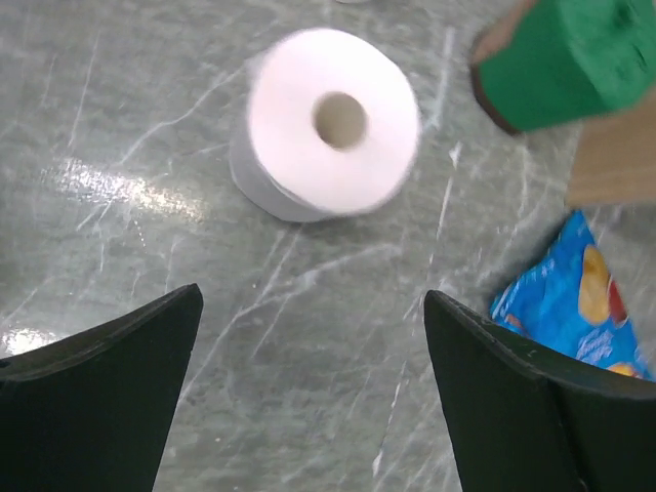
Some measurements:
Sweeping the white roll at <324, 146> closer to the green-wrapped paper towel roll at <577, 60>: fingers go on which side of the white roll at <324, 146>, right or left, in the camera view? Left.
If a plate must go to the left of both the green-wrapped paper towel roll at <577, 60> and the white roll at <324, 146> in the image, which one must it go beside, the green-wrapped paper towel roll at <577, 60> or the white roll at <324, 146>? The white roll.
